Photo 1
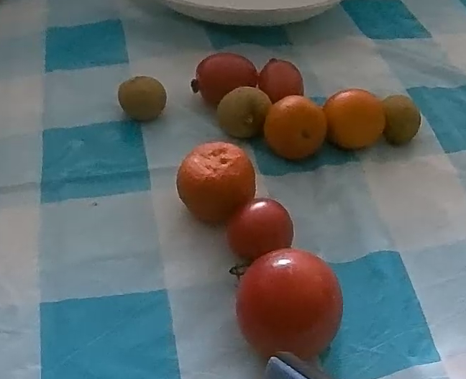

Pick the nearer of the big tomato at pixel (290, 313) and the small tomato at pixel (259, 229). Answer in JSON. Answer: {"answer": "big tomato"}
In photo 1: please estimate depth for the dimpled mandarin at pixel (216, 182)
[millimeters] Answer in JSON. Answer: {"answer_mm": 234}
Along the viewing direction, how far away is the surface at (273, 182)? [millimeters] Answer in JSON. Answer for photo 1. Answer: {"answer_mm": 270}
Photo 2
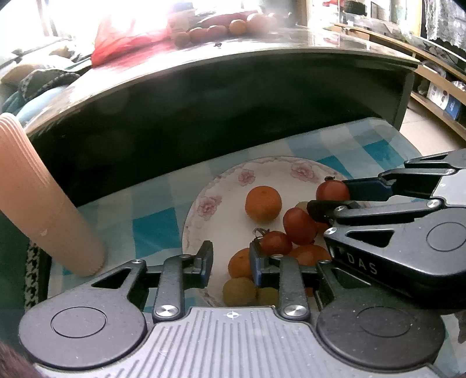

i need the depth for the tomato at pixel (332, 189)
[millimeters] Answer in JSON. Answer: {"answer_mm": 161}
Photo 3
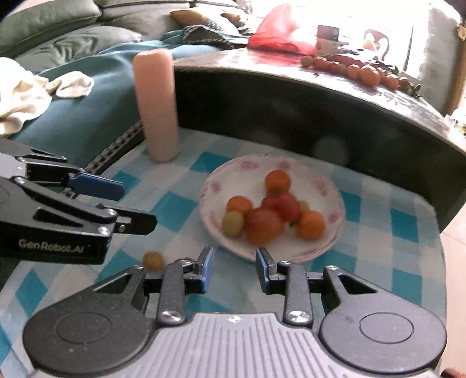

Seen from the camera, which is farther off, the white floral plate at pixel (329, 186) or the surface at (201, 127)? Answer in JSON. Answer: {"answer": "surface at (201, 127)"}
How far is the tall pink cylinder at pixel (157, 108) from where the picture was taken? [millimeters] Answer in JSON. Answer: {"answer_mm": 283}
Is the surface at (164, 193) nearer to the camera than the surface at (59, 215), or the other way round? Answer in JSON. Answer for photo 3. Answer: {"answer": "surface at (59, 215)"}
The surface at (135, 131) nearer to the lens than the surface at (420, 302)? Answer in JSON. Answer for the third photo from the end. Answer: {"answer": false}
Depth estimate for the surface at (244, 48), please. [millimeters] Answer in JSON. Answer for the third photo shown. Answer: {"answer_mm": 670}
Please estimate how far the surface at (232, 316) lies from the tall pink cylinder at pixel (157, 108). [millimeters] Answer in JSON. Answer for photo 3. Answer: {"answer_mm": 306}
